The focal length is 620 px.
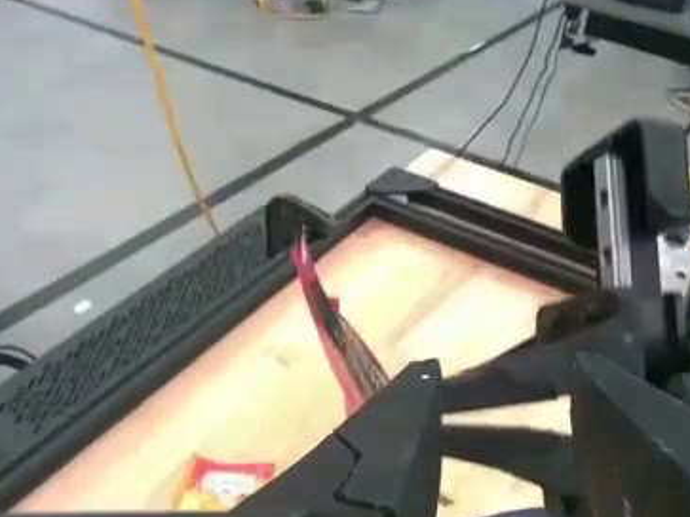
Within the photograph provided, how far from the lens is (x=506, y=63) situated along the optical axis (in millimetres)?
3391

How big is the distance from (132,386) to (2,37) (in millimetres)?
3498

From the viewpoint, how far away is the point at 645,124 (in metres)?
0.18

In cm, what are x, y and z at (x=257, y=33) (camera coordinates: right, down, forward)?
(-47.7, -127.3, 360.3)

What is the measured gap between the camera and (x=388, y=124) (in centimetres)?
275.0

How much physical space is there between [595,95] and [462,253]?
111.37 inches

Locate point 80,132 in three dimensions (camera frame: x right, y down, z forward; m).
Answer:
(-1.018, -0.495, 2.602)

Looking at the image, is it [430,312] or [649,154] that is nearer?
[649,154]

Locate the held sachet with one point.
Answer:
(329, 327)

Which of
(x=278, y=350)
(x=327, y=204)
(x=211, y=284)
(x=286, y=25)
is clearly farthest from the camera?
(x=286, y=25)

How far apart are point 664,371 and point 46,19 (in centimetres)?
401.7

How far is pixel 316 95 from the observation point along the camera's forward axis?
9.699 feet

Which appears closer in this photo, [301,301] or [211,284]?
[301,301]

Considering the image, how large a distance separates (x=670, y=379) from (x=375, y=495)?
13.2 cm

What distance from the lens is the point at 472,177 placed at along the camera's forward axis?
0.72 m

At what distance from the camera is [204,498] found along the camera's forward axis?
39.8 centimetres

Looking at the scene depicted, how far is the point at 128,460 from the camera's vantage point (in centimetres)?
42.8

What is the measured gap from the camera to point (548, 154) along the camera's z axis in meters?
2.53
